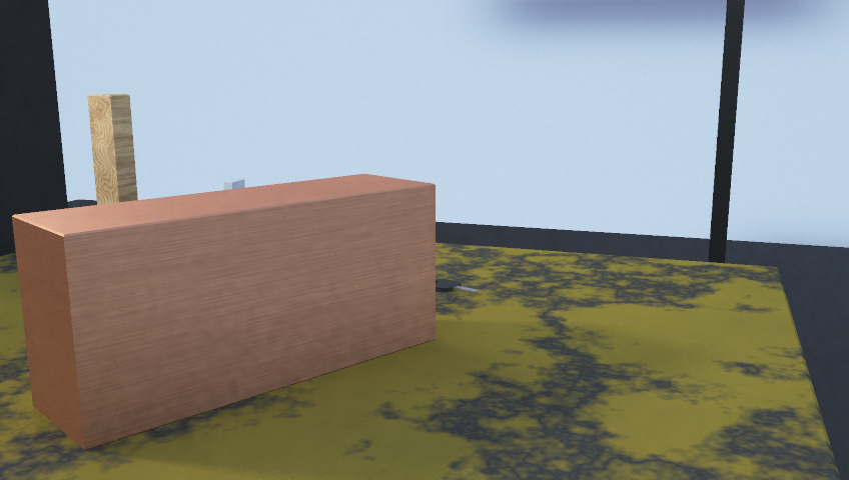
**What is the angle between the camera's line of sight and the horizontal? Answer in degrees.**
12

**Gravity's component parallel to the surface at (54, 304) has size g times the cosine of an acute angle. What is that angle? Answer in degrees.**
0

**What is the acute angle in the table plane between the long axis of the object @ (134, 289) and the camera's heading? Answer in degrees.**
47

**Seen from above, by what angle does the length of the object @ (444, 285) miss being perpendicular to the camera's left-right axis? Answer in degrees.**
50

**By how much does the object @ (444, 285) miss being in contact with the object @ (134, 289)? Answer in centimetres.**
8

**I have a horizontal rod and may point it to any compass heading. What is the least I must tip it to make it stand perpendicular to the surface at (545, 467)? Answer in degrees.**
90

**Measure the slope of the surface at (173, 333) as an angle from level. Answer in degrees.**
90

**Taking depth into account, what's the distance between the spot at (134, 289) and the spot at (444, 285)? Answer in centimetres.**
29

